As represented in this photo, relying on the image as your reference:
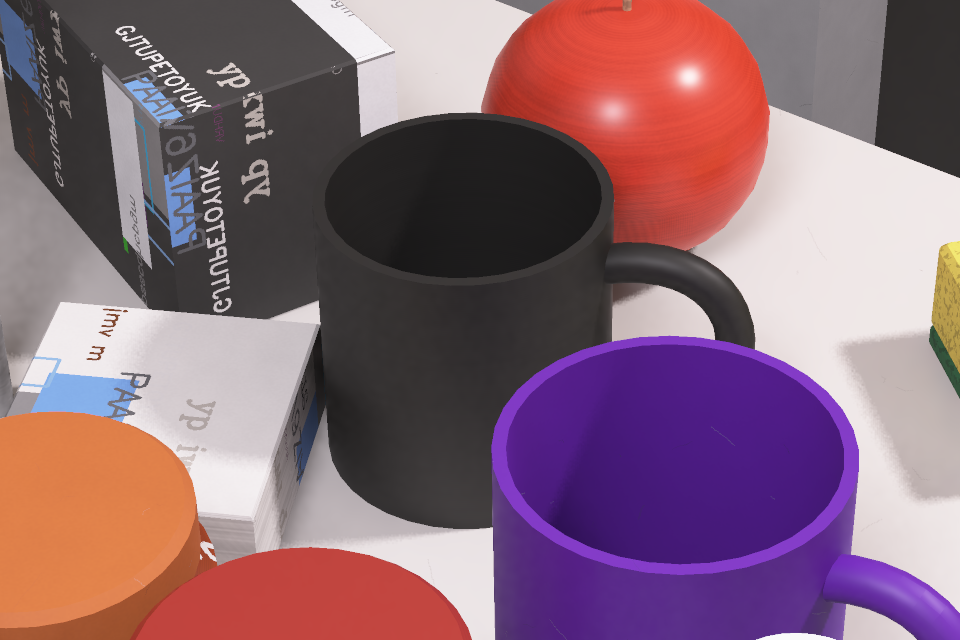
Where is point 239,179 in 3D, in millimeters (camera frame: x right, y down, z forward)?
(-64, -37, 690)

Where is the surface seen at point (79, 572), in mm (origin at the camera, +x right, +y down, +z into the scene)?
(-75, 47, 486)

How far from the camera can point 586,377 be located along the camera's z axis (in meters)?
0.559

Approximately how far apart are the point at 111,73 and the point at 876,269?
0.221 meters

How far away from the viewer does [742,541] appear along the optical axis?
1.926ft

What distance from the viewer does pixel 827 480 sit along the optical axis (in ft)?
1.801

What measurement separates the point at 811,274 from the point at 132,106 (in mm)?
197

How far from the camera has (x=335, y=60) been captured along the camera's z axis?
690 millimetres

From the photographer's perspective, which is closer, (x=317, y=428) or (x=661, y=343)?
(x=661, y=343)

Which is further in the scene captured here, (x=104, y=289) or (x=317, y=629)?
(x=104, y=289)

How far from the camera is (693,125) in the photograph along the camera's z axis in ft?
2.277

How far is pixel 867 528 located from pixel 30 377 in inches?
8.44

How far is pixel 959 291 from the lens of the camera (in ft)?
2.222

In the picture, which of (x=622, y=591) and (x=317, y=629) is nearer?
(x=317, y=629)

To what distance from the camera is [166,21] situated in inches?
27.86

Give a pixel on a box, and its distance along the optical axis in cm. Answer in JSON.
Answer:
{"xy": [194, 134], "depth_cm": 67.4}

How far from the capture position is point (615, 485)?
22.91 inches

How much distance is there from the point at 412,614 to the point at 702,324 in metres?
0.265
